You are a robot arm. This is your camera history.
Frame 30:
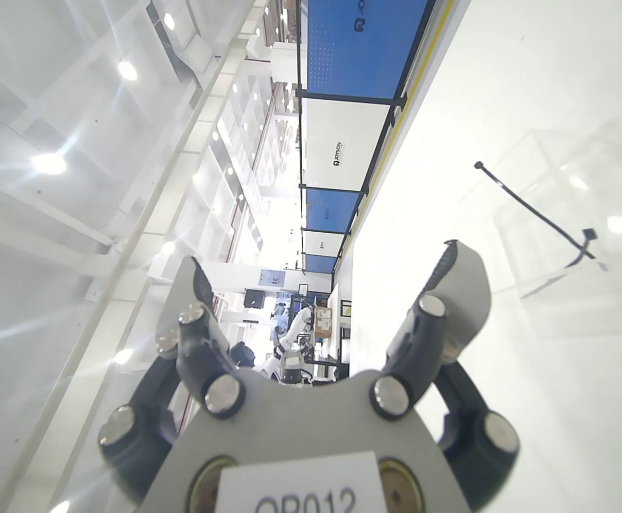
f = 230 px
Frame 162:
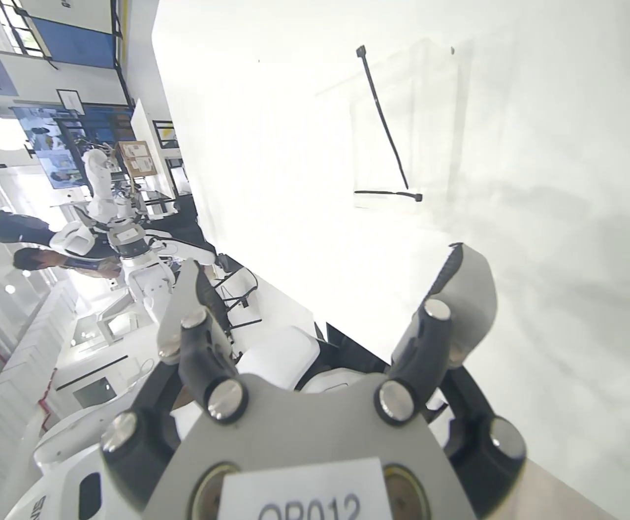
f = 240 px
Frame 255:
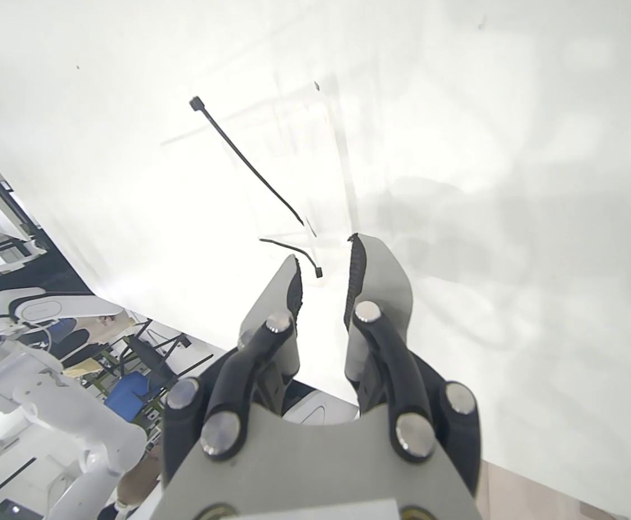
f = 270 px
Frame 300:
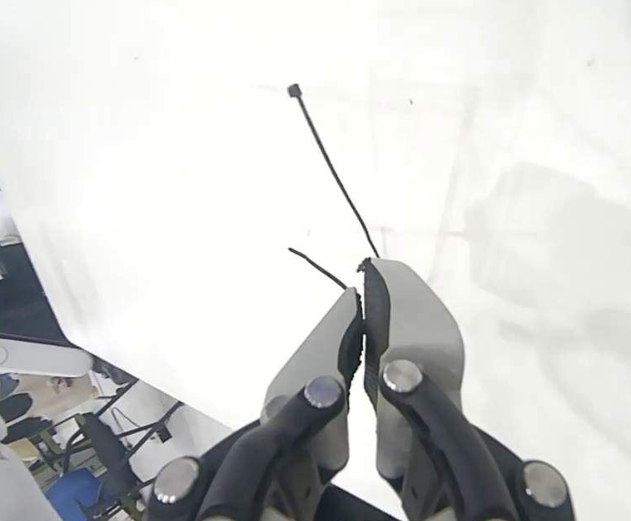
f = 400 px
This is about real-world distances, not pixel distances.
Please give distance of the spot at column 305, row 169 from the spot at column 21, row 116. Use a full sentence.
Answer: The 3D distance between the spot at column 305, row 169 and the spot at column 21, row 116 comes to 1.5 feet.
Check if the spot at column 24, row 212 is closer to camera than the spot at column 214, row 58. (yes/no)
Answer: no
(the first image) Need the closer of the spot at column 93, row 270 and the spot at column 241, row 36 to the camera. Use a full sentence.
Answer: Of the spot at column 93, row 270 and the spot at column 241, row 36, the one in front from the camera's view is the spot at column 93, row 270.
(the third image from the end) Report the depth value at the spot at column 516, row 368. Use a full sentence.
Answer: The range from the camera to the spot at column 516, row 368 is 0.6 feet.
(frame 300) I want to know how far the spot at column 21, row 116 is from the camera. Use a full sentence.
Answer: Along the camera's viewing axis, the spot at column 21, row 116 is 1.7 feet out.
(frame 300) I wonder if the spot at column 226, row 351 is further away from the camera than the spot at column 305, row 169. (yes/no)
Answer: yes
